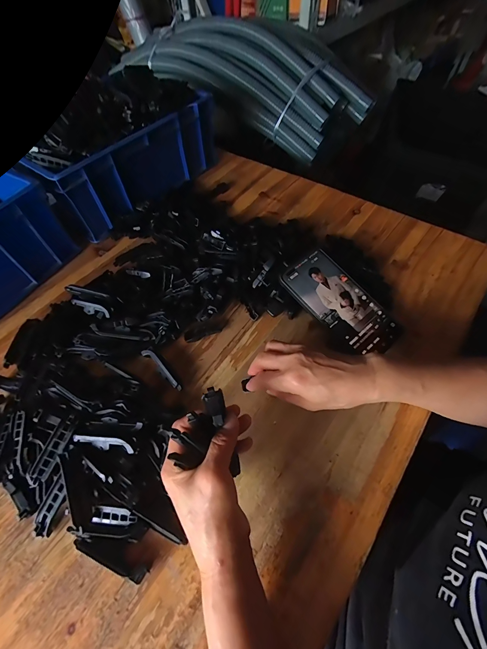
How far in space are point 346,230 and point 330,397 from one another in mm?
322

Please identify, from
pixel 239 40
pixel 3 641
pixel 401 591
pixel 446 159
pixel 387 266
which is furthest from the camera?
pixel 446 159

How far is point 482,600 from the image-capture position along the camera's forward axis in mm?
165

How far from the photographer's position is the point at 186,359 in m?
0.385

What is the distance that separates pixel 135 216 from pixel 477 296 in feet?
1.844

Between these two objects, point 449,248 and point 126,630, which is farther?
point 449,248

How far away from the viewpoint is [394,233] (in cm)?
49.4

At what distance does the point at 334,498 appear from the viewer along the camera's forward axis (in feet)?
0.957

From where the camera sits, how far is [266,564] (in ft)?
0.878

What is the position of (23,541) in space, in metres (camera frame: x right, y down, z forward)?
(-0.217, 0.214, 0.289)

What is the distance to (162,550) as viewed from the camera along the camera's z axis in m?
0.279

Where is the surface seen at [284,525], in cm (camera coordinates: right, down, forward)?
(3.9, 19.4, 28.3)

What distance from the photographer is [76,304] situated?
1.357 ft

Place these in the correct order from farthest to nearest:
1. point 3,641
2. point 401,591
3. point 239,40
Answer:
point 239,40 → point 3,641 → point 401,591

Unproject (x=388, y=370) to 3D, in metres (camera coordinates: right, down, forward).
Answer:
(0.142, 0.045, 0.285)

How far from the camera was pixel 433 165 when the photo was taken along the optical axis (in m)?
1.007

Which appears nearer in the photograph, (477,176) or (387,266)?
(387,266)

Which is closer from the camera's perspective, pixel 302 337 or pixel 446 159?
pixel 302 337

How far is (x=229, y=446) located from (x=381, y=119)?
3.746 ft

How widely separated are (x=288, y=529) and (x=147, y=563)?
135mm

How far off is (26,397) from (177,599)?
27.0cm

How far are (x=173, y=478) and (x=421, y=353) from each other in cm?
31.6

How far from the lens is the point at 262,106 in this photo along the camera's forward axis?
682 mm
